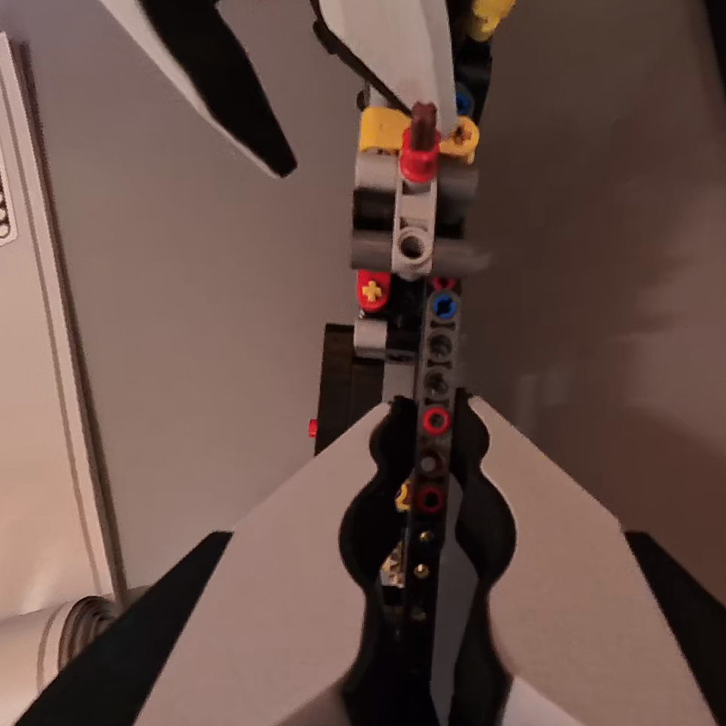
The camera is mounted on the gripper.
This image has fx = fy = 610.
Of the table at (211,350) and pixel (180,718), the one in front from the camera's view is pixel (180,718).
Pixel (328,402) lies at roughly 16 centimeters from the camera.
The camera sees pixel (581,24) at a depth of 25 centimeters.
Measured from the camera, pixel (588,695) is 6 centimeters away.
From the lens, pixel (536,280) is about 22 centimeters away.
